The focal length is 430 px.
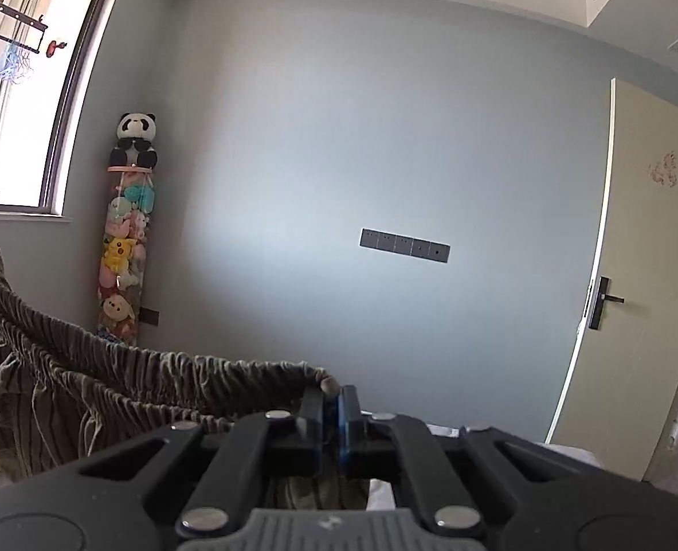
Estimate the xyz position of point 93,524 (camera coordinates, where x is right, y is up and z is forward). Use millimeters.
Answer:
(-36, -36, 47)

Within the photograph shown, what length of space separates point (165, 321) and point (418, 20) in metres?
2.151

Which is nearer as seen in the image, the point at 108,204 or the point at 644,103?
the point at 644,103

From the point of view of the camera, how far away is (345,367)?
6.923 feet

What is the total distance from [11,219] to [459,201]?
208.4 cm

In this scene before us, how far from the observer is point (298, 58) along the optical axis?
207.5cm

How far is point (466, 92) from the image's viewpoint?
1.943m

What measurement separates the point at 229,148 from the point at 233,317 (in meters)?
0.900

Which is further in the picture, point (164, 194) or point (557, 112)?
point (164, 194)

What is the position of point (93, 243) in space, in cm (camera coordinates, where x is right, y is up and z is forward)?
(-134.4, 18.5, 208.4)

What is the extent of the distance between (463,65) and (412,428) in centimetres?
223.6

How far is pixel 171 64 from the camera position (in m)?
2.192

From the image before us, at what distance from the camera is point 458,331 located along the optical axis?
79.32 inches

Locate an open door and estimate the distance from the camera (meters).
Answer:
[643, 280], 1.731 meters

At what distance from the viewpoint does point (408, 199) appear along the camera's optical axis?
6.700 ft

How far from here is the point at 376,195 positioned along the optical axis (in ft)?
6.784

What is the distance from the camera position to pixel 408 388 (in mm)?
2061

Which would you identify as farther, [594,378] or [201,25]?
[201,25]

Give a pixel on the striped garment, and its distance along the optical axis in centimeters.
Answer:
[53,382], 14.9 centimeters
